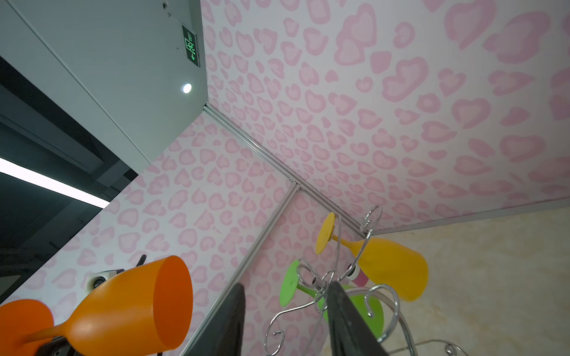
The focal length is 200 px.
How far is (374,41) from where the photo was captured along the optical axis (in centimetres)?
40.9

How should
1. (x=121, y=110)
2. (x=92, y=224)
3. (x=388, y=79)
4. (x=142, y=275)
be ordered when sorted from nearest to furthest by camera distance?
(x=142, y=275), (x=388, y=79), (x=92, y=224), (x=121, y=110)

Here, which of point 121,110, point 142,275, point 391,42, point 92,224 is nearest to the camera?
point 142,275

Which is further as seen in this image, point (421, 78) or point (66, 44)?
point (66, 44)

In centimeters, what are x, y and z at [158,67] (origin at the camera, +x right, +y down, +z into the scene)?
(-121.6, -98.9, 192.2)

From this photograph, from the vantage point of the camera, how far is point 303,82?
1.905 ft

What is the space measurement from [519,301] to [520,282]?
3.4 cm

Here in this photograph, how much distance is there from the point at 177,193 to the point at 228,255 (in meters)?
0.32

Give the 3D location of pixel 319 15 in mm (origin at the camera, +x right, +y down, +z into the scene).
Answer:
(74, -327, 437)

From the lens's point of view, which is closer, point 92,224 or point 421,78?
point 421,78

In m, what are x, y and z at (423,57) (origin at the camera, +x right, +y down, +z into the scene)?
(0.259, -0.212, 0.381)

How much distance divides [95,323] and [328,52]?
57.3 cm

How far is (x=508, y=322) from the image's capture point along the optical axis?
1.140 ft

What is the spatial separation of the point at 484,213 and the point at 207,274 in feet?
2.90

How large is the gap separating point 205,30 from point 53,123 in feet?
7.63

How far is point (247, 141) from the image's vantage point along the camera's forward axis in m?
0.95

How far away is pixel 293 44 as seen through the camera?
0.52m

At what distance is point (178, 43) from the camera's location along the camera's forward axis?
76.37 inches

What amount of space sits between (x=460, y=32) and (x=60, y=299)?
3.987ft

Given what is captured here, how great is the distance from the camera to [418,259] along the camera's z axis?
0.33m

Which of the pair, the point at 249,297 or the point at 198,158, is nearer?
the point at 249,297

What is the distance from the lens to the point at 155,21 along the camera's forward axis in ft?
5.41

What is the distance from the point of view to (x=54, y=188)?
1.74m
